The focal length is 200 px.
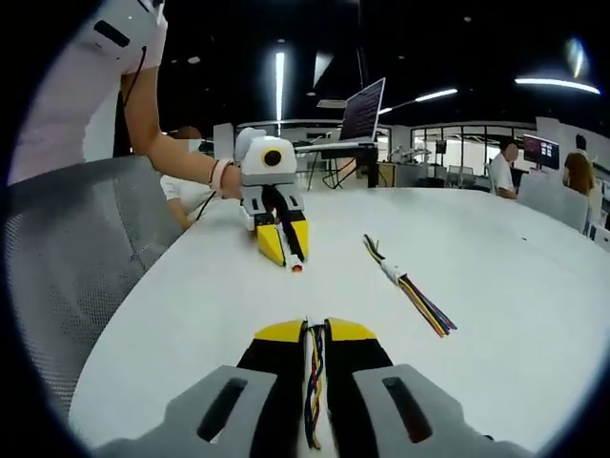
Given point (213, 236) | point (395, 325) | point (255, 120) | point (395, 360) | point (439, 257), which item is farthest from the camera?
point (255, 120)

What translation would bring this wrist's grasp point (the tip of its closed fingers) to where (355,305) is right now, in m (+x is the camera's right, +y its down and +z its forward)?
(0.021, -0.001, 0.014)

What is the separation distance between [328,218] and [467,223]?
0.903 ft

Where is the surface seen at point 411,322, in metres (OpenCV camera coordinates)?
(0.069, 0.062, 0.119)

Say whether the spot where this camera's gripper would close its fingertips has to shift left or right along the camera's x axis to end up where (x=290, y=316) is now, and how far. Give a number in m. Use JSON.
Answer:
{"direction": "left", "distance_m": 0.027}

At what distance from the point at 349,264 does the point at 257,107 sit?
18.667 ft

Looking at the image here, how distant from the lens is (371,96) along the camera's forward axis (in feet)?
1.87

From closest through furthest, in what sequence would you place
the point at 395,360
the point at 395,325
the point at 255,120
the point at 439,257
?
the point at 395,360
the point at 395,325
the point at 439,257
the point at 255,120

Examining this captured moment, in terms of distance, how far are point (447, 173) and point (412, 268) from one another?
5612 millimetres

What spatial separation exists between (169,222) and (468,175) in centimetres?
552.8

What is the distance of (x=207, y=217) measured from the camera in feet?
1.29

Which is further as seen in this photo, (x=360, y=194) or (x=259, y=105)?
(x=259, y=105)

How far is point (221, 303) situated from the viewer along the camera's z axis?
5.66 inches

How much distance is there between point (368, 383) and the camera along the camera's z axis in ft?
0.16

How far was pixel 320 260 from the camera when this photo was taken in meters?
0.21

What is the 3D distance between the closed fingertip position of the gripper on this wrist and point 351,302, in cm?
2.5

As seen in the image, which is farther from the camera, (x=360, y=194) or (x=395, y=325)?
(x=360, y=194)

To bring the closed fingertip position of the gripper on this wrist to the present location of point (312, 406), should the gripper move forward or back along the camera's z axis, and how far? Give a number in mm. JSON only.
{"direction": "back", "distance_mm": 55}

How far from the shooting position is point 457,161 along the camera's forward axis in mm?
4385

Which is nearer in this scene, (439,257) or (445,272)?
(445,272)

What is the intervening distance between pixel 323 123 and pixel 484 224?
6.10 meters

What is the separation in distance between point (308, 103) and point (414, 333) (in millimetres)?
5732

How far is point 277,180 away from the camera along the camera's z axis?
27.0 cm

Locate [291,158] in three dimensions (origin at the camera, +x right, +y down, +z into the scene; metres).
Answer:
(-0.028, -0.099, 0.258)

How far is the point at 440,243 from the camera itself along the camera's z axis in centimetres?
23.4

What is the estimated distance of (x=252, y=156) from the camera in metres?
0.24

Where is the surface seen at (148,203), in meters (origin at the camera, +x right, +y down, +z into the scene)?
(-0.259, -0.046, 0.239)
